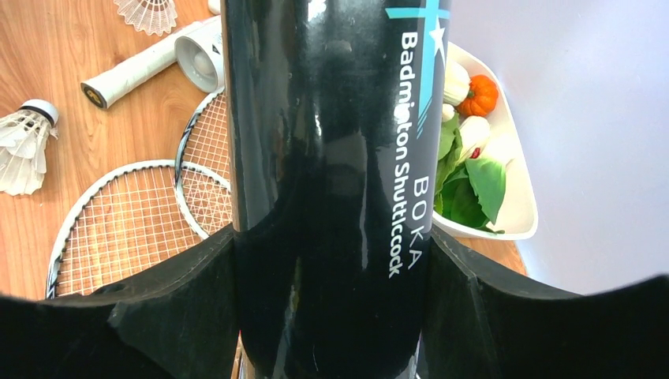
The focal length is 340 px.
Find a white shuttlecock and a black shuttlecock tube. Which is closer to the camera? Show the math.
White shuttlecock: at (26, 125), depth ≈ 28.1 cm
Black shuttlecock tube: at (335, 62), depth ≈ 7.4 cm
Compare the depths: 7.4 < 28.1
Closer: black shuttlecock tube
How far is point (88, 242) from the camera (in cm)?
29.9
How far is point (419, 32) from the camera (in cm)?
7.8
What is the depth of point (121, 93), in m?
0.349
